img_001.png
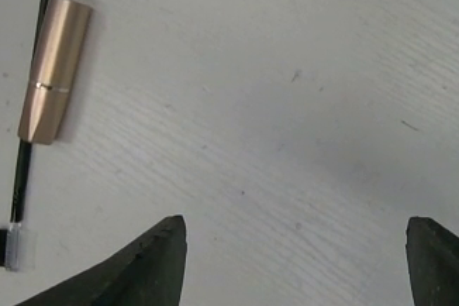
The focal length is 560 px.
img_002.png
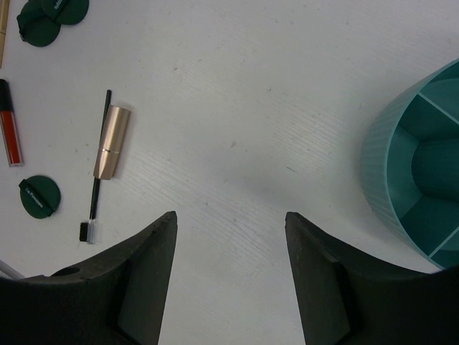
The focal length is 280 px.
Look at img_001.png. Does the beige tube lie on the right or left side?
left
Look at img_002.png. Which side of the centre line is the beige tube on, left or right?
left
